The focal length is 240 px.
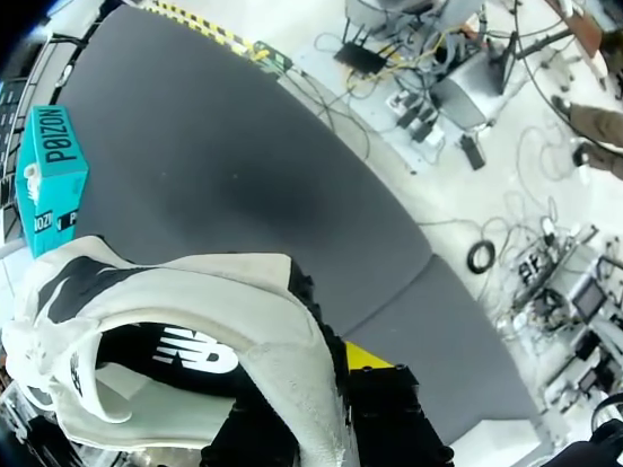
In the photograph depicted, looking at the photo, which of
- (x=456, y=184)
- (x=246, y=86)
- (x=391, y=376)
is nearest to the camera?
(x=391, y=376)

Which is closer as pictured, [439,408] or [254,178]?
[254,178]

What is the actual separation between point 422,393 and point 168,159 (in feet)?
2.289

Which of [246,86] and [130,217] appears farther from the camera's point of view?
[130,217]

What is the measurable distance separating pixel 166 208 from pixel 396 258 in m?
0.403

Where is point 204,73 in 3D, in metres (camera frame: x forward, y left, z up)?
(0.315, 0.188, 0.279)

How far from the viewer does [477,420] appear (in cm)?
41.5

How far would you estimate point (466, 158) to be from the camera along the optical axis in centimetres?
94.8

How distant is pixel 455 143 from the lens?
941 mm

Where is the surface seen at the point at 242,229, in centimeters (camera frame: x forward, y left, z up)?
(36.4, 10.9, 0.7)

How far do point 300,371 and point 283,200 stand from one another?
0.296 metres

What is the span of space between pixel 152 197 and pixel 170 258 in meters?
0.120

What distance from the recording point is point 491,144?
91.1 centimetres

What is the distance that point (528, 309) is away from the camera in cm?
97.9

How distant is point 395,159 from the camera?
988mm

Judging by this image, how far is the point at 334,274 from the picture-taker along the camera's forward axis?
36.2 cm

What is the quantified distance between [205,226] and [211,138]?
0.144 m

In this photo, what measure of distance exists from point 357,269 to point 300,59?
3.291 ft

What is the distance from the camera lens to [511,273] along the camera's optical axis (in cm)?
103.0

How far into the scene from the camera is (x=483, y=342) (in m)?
0.359

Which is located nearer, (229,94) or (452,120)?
(229,94)

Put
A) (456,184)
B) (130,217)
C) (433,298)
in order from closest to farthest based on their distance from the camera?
(433,298)
(130,217)
(456,184)

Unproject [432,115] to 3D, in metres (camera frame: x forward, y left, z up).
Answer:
(0.804, -0.483, 0.499)
